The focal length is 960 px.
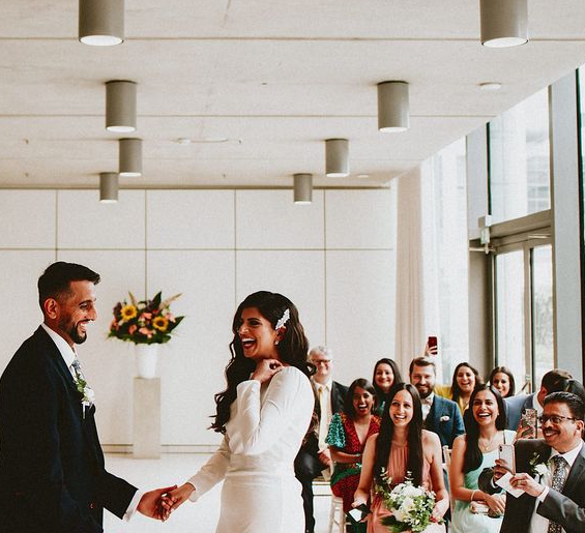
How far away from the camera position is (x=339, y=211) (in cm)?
1337

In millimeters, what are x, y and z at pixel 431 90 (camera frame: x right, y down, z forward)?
(1075, -1364, 7430)

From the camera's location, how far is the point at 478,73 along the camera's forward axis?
22.8ft

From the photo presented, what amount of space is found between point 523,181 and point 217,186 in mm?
4754

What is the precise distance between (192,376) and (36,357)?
9.97 meters

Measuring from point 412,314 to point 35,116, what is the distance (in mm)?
5808

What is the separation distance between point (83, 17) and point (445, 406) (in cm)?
401

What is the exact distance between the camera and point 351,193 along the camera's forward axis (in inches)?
526

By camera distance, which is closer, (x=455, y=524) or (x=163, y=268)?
(x=455, y=524)

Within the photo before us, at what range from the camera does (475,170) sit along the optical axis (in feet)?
36.9

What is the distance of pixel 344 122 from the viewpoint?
8.70 meters

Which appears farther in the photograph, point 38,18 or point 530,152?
point 530,152

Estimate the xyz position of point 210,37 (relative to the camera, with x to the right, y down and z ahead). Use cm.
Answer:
(-51, -142, 597)

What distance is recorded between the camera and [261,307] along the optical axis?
3850 mm

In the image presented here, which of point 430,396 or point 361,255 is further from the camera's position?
point 361,255

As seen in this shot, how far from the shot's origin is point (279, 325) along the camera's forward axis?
3.88 meters

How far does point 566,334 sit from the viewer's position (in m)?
8.62

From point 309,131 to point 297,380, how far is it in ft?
18.3

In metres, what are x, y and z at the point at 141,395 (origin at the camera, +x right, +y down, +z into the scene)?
(-1.95, 1.67, 12.47)

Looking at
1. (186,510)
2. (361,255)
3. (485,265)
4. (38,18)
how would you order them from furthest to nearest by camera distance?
1. (361,255)
2. (485,265)
3. (186,510)
4. (38,18)

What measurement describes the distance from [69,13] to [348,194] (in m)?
8.22

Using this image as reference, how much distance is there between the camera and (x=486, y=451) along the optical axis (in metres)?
5.90

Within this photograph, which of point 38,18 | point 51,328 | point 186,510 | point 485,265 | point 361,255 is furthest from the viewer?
point 361,255
